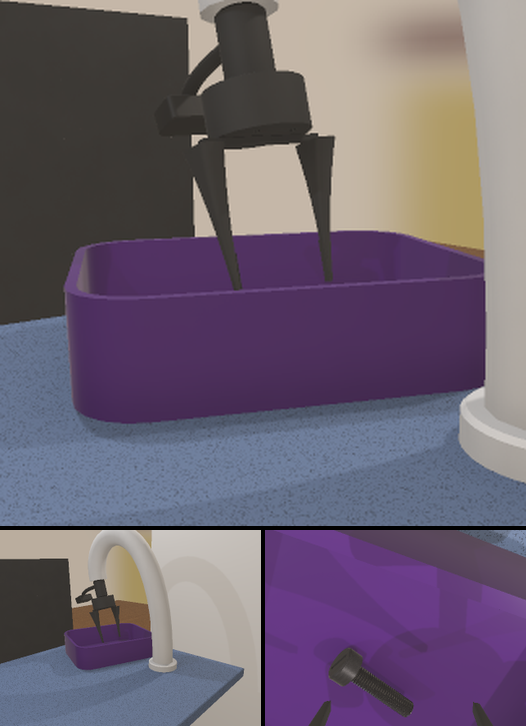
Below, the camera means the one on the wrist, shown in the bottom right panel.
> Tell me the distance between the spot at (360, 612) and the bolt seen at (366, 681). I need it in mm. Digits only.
46
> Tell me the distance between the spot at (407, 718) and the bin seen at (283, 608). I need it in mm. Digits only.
129
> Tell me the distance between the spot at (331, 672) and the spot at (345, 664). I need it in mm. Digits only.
15
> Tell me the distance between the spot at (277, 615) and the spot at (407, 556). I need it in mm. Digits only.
127
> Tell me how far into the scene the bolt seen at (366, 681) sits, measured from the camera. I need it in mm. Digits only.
209
